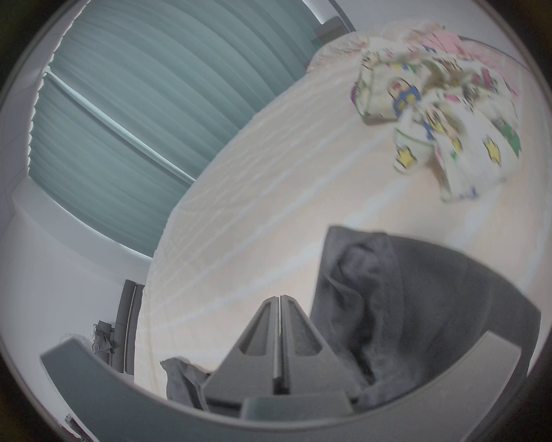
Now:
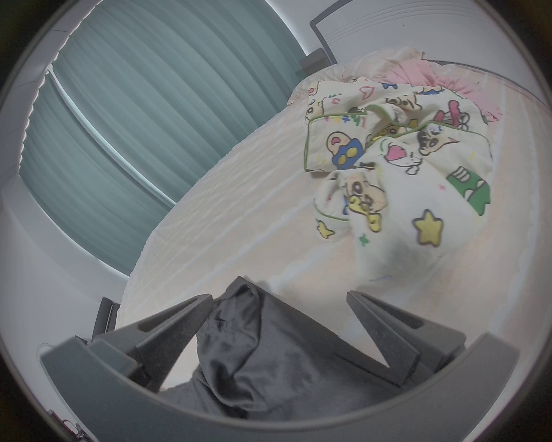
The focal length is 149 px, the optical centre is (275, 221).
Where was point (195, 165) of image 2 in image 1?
[212, 140]
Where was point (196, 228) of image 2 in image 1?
[231, 191]
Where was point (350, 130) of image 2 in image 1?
[409, 78]
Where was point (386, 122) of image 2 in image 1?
[436, 77]
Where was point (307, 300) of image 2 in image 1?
[399, 227]
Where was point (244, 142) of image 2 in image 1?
[266, 110]
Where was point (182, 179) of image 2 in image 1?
[200, 155]
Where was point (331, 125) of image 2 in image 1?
[392, 71]
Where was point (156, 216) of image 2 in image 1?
[175, 195]
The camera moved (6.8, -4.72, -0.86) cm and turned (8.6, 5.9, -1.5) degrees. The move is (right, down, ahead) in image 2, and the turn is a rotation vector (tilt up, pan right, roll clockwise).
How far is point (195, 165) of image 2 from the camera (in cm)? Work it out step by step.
Match in image 1: (212, 140)
Lens distortion: too large to triangulate
Depth by eye ≈ 117.1 cm
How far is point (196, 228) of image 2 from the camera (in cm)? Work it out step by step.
Match in image 1: (231, 191)
Lens distortion: too large to triangulate
Depth by eye ≈ 40.1 cm
